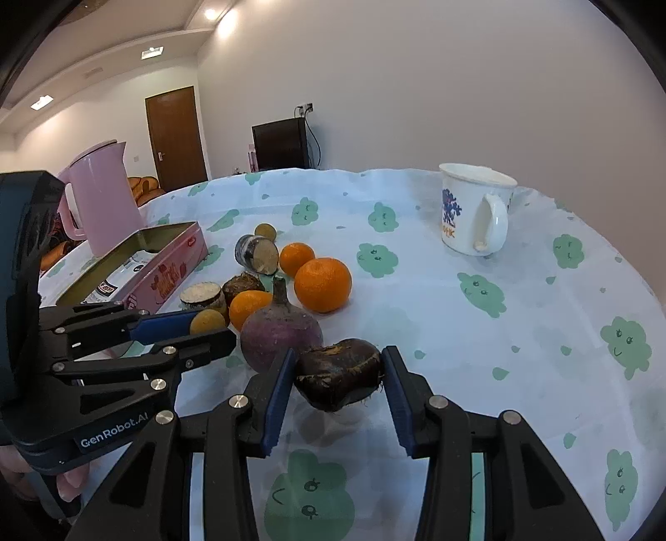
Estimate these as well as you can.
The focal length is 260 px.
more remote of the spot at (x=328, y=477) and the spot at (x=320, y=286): the spot at (x=320, y=286)
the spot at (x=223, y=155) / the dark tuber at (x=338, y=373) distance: 375.1 cm
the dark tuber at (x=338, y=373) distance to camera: 9.9 cm
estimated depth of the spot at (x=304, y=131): 153.8 cm
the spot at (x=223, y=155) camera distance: 295.6 cm
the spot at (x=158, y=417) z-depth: 6.0 cm
